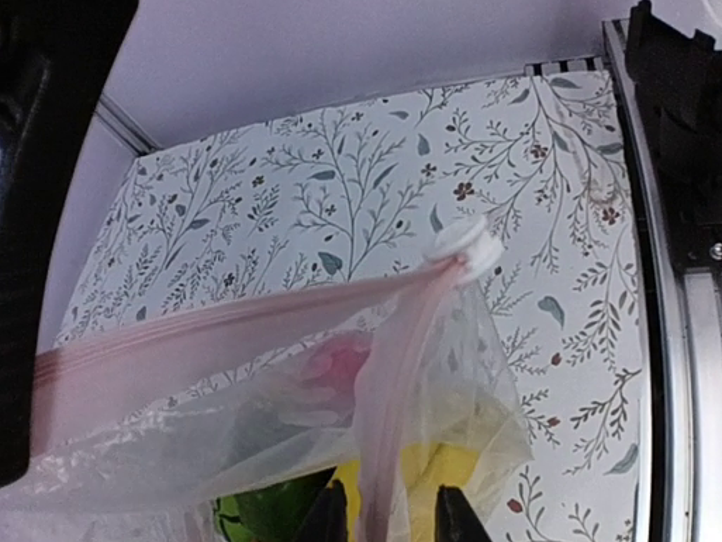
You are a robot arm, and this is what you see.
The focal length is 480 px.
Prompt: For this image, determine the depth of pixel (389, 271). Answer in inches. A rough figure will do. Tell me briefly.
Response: That's 16 in.

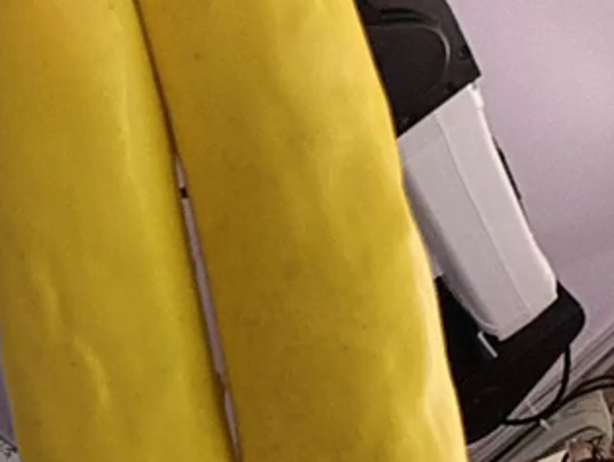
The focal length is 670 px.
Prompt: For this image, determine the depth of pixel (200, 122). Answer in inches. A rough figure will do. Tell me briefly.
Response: That's 4 in.

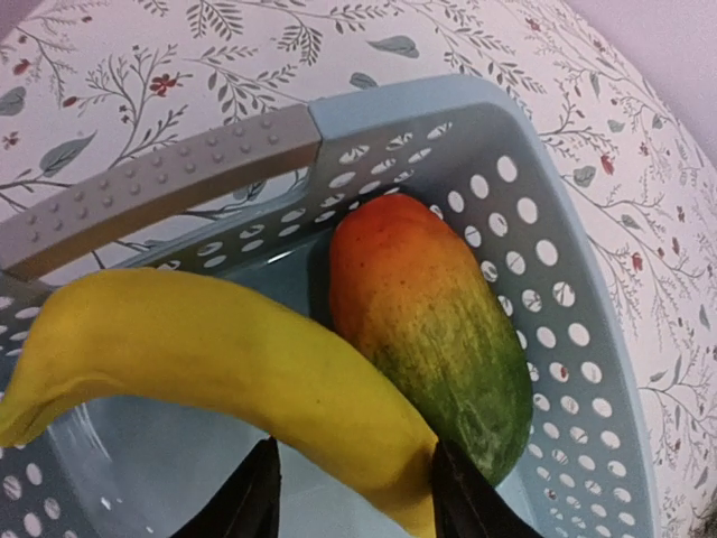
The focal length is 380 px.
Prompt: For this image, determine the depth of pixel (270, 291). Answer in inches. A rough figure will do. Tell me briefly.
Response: That's 6 in.

